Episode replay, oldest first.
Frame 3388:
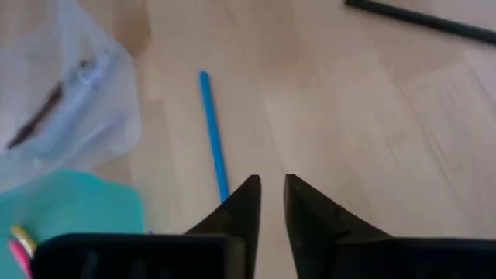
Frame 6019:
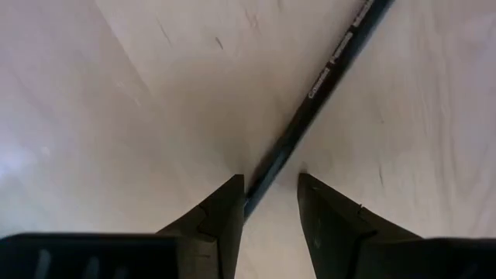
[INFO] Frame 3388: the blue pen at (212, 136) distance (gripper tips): 10.6 cm
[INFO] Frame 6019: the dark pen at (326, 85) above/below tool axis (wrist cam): 4.4 cm up
